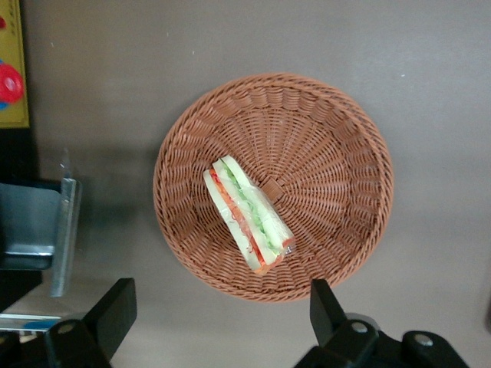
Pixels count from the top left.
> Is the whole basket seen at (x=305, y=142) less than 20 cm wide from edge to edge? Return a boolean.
false
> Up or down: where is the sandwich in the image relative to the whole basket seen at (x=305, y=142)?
down
